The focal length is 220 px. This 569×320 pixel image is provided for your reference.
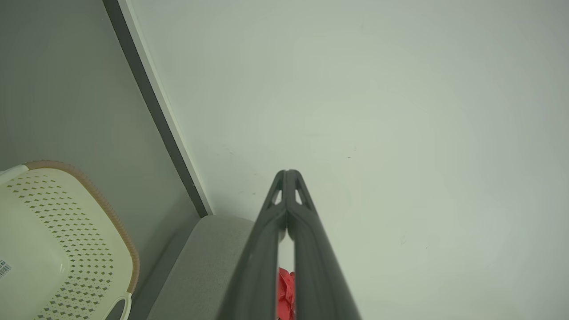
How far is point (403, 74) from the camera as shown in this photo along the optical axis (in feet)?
1.812

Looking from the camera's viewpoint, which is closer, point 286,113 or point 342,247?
point 286,113

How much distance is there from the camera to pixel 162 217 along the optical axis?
72.1cm

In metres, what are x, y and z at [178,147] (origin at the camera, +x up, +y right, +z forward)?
(0.076, -0.361, 0.713)

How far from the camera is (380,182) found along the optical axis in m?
0.720

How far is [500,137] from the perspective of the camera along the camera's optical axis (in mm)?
576

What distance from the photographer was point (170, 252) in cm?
69.6

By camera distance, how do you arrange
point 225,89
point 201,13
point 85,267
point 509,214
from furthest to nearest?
point 509,214 > point 225,89 > point 201,13 > point 85,267

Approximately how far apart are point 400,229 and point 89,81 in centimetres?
100.4

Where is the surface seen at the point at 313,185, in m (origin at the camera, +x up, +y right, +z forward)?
(-0.053, 0.094, 0.753)

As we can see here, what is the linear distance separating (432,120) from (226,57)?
0.594m

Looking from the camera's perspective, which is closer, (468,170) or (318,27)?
(318,27)

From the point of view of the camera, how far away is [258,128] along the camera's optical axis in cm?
66.4

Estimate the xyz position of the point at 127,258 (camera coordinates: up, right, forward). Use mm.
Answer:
(-178, -321, 421)

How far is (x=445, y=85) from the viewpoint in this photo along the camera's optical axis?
55.5 centimetres

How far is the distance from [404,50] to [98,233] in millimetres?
780

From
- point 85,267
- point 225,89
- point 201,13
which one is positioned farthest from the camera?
point 225,89

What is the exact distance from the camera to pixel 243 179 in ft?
2.551

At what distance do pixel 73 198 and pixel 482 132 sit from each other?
0.963 m

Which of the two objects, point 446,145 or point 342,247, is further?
point 342,247

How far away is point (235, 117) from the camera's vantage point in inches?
25.58

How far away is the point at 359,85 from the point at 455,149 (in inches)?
13.86

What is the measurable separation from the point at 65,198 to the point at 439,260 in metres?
1.137
